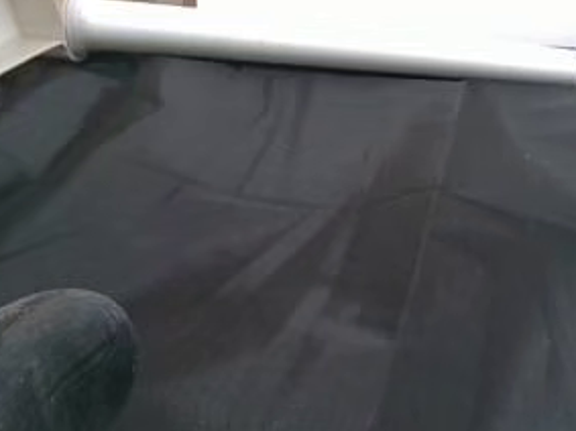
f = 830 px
Looking at this photo, what's the depth of the point at column 552, row 289 in cm? Round it. Answer: Looks like 26 centimeters.
Looking at this photo, what's the depth of the point at column 277, row 35 in cm? Round it. Answer: Looks like 54 centimeters.
Looking at this photo, what's the depth of the point at column 473, row 110 in cm? Round it. Answer: Looks like 47 centimeters.
Looking at this photo, what's the depth of the point at column 35, row 59 in cm? Round it. Answer: Looks like 57 centimeters.
Looking at this photo, what's the depth of the point at column 432, row 224 in cm? Round it. Answer: Looks like 32 centimeters.
Looking at this photo, what's the depth of the point at column 379, row 301 in cm? Round it. Answer: Looks like 26 centimeters.
